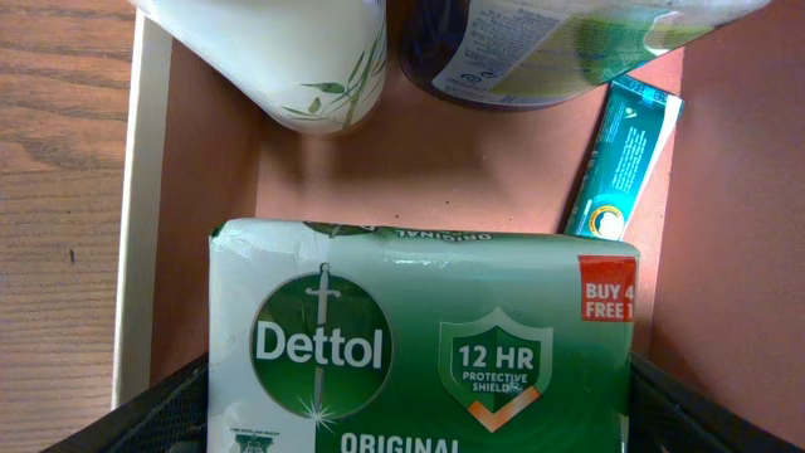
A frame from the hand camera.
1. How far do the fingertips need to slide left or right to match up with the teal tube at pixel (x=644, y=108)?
104 millimeters right
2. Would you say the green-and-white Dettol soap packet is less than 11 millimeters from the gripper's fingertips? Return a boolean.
false
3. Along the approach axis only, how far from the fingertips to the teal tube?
110 millimeters
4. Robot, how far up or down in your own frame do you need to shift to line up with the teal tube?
41 millimeters up
